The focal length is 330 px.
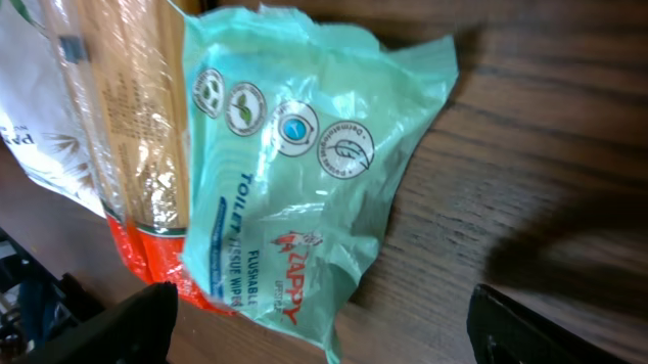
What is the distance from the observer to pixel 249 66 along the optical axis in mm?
90

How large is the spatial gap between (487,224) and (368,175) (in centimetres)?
3.8

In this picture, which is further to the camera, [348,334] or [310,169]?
[348,334]

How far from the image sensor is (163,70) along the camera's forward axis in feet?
0.38

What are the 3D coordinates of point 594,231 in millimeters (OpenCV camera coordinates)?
(66, 12, 81)

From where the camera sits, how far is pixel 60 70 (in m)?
0.13

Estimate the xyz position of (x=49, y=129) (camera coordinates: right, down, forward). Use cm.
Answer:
(-13.6, -2.6, 16.0)

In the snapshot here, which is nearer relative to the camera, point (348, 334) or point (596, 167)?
point (596, 167)

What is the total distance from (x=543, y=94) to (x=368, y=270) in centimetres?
8.4

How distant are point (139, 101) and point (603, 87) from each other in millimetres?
137

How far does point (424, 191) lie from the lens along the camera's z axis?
10.2 centimetres

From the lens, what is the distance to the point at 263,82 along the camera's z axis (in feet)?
0.29

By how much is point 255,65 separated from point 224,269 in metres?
0.06

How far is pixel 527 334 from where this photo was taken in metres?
0.07

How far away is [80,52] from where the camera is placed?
116 millimetres

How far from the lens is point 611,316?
0.09 metres

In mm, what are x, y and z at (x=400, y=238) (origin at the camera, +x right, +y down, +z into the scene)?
(26, 20, 115)

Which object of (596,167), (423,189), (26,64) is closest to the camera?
(596,167)

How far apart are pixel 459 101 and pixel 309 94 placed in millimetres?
39

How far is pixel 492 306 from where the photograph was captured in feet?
0.27

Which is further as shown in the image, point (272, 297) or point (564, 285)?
point (272, 297)

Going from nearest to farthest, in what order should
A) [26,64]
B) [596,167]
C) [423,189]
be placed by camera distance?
[596,167] → [423,189] → [26,64]
